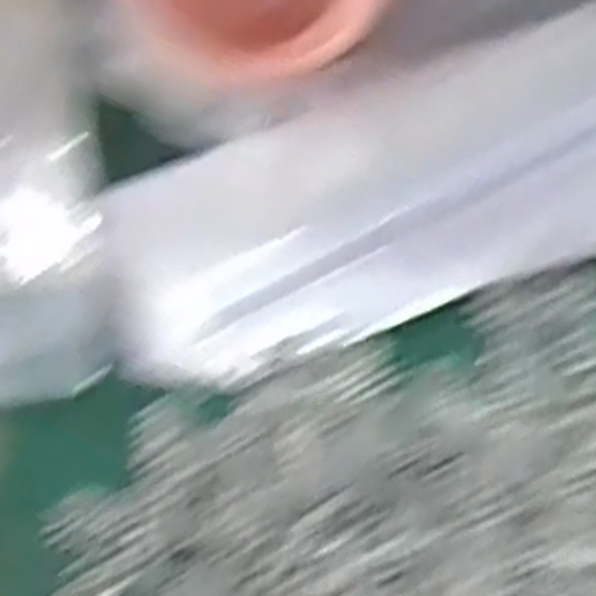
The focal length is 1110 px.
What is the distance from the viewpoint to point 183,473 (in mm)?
560

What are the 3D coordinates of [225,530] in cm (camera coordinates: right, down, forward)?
(-3.6, 11.6, 54.3)

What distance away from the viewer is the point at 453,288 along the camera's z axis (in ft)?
2.05

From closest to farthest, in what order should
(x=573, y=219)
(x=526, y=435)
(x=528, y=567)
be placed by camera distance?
(x=528, y=567), (x=526, y=435), (x=573, y=219)

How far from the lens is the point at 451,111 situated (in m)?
0.64

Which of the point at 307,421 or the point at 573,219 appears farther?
the point at 573,219

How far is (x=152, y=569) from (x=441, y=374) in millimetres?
185

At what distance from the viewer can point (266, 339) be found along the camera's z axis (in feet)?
1.94

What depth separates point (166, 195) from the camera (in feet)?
1.96

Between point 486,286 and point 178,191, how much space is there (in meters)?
0.18

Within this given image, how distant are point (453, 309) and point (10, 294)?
24.6 cm

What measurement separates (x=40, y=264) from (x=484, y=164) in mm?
254

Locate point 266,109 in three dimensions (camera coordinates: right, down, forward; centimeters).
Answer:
(-1.7, -10.2, 62.1)

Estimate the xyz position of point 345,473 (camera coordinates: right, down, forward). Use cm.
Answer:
(2.4, 8.8, 55.1)

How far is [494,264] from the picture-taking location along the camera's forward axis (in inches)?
24.90

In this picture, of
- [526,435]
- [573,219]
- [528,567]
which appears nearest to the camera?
[528,567]

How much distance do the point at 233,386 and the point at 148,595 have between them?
4.64 inches

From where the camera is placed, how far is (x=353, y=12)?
0.65 meters

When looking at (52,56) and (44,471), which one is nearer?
(44,471)

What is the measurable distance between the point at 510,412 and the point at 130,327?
0.678 feet

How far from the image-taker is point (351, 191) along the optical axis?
1.998ft

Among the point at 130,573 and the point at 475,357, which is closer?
the point at 130,573

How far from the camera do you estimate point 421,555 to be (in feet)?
1.73
